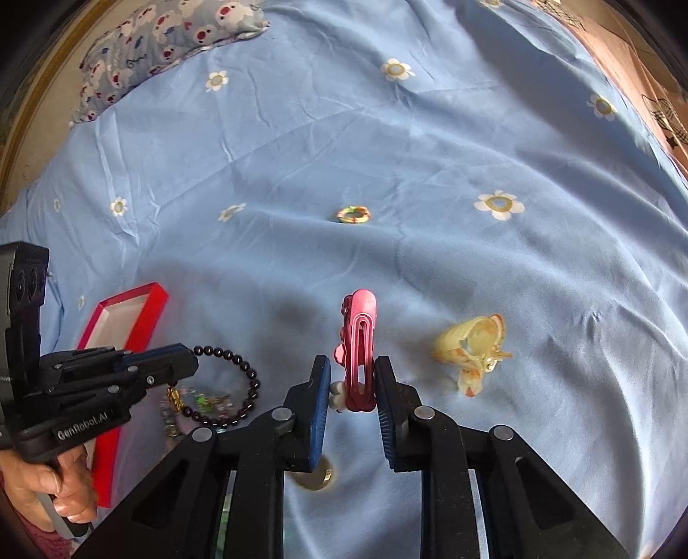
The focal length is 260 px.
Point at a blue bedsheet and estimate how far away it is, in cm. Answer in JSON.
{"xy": [429, 151], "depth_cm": 28.2}
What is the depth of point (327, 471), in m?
0.113
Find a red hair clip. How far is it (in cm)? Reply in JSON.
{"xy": [359, 352], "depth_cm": 12.2}
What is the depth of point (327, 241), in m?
0.213
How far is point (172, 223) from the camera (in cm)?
39.7
